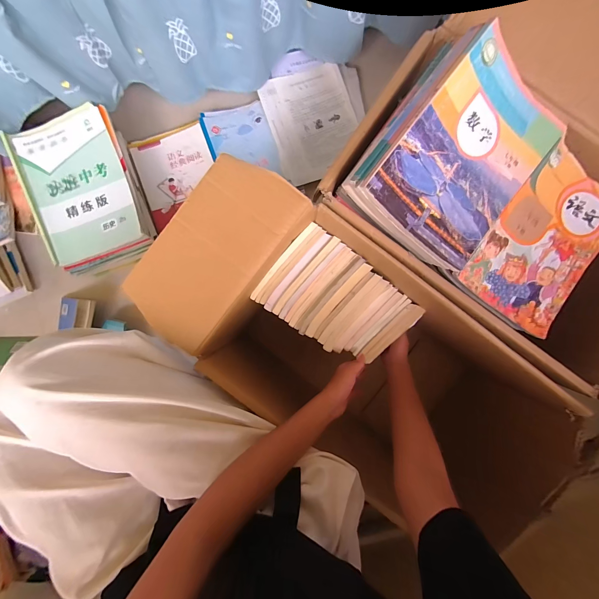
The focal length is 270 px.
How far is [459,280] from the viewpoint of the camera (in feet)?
1.39

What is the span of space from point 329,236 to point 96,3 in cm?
55.4

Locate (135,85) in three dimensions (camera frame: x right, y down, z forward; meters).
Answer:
(-0.397, -0.519, 0.658)

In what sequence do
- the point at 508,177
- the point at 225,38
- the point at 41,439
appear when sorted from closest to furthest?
1. the point at 41,439
2. the point at 508,177
3. the point at 225,38

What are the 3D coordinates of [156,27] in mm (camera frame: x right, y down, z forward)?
(-256, -487, 486)

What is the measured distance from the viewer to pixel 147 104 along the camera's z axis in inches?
27.34

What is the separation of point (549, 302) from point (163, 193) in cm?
82.3

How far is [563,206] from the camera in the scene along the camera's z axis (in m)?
0.44

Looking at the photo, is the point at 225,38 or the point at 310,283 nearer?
the point at 310,283

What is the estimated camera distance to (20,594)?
1.946 ft

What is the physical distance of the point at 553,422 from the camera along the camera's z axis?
0.44 meters

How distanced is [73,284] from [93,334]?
1.962 ft

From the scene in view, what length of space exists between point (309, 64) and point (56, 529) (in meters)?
0.98

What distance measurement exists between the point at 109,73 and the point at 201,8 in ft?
0.79

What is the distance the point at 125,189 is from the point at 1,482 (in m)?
0.52

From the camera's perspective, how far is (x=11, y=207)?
0.67m

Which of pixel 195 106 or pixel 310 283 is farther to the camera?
pixel 195 106

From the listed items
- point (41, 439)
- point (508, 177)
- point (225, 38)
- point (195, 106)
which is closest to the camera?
point (41, 439)

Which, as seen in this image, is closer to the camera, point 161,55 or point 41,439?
point 41,439

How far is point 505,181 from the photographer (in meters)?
0.39

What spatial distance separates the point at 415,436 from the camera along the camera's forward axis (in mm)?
398

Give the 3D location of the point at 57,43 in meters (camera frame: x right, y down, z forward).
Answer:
(-0.419, -0.444, 0.469)

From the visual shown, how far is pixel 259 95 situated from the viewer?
2.160 feet
